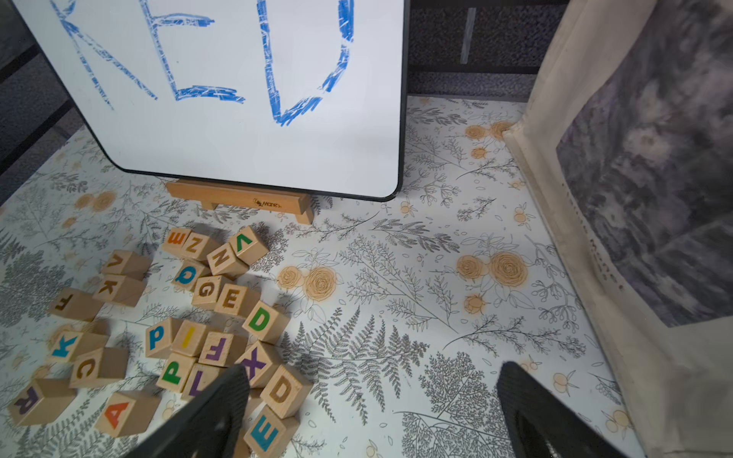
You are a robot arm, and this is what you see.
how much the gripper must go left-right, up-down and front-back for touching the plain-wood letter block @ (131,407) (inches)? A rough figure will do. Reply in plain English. Along the gripper's own axes, the plain-wood letter block @ (131,407) is offset from the fingertips by 9 inches left, 6 inches down and 3 inches forward.
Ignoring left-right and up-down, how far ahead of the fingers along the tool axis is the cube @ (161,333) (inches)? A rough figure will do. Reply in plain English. The forward offset of the cube @ (161,333) from the gripper's fingertips along the gripper's pointing direction is 5 inches.
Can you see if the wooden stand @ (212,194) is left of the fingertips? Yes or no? Yes.
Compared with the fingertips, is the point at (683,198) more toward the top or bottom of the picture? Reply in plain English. The point at (683,198) is closer to the top edge than the fingertips.
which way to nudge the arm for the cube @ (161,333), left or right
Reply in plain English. With respect to the fingers, the cube @ (161,333) is located on the left.
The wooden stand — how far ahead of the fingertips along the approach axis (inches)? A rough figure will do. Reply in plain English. The gripper's remaining advance to be level with the wooden stand is 10 inches.
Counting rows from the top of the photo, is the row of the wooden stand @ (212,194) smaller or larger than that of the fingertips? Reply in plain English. The row number is smaller for the wooden stand @ (212,194).
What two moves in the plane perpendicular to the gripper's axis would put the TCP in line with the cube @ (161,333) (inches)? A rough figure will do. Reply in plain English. In the gripper frame, pointing the fingers straight at the cube @ (161,333) calls for a shift of 9 inches left and 5 inches down.
